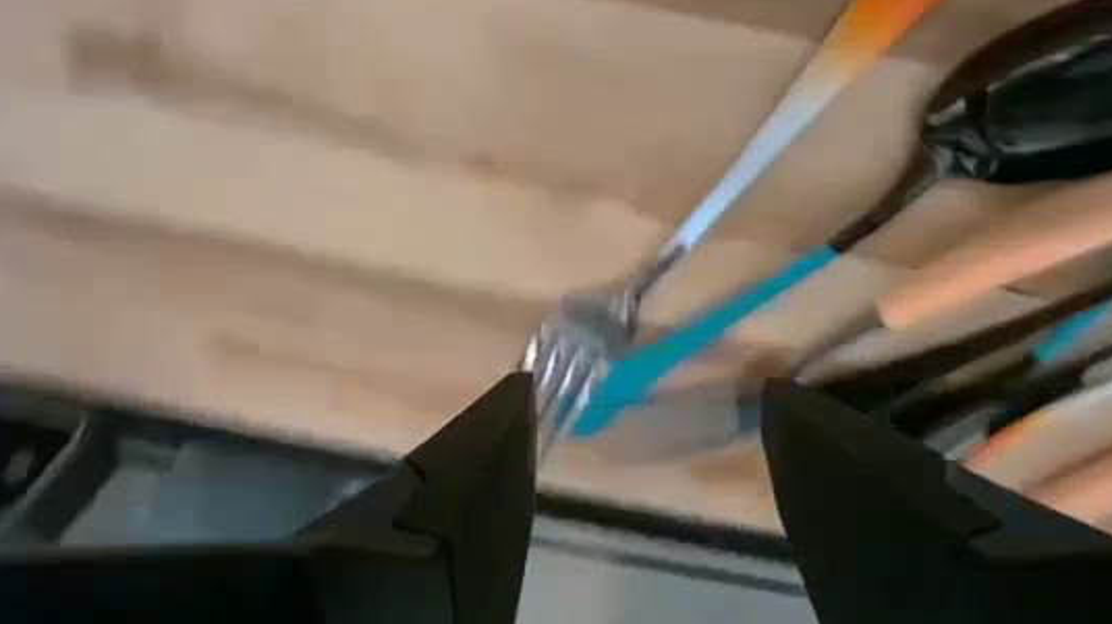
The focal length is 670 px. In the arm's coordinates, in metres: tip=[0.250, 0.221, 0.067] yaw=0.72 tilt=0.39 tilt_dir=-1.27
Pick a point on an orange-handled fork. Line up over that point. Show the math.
Orange-handled fork: pixel (758, 144)
Where the gripper would land: (698, 170)
Gap right in the picture ~ 0.013 m
Gap up in the picture ~ 0.009 m
Picture right, in the arm's axes = (cos(yaw), sin(yaw)) = (cos(0.72), sin(0.72)) = (0.752, 0.659)
Picture up, in the arm's axes = (-sin(yaw), cos(yaw)) = (-0.659, 0.752)
Move = gap right * picture right + gap up * picture up = 0.013 * (0.752, 0.659) + 0.009 * (-0.659, 0.752) = (0.004, 0.015) m
New position = tip + move = (0.250, 0.221) + (0.004, 0.015) = (0.254, 0.236) m
Length of the move = sqrt(0.004**2 + 0.015**2) = 0.016 m
Lined up before the move (within 0.02 m)? 0.016 < 0.02, so yes
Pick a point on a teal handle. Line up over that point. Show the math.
Teal handle: pixel (708, 326)
Where the gripper would land: (698, 170)
Gap right in the picture ~ 0.008 m
Gap up in the picture ~ -0.051 m
Picture right, in the arm's axes = (cos(yaw), sin(yaw)) = (cos(0.72), sin(0.72)) = (0.752, 0.659)
Picture up, in the arm's axes = (-sin(yaw), cos(yaw)) = (-0.659, 0.752)
Move = gap right * picture right + gap up * picture up = 0.008 * (0.752, 0.659) + (-0.051) * (-0.659, 0.752) = (0.040, -0.033) m
New position = tip + move = (0.250, 0.221) + (0.040, -0.033) = (0.290, 0.188) m
Length of the move = sqrt(0.040**2 + (-0.033)**2) = 0.052 m
Lined up before the move (within 0.02 m)? 0.052 >= 0.02, so no
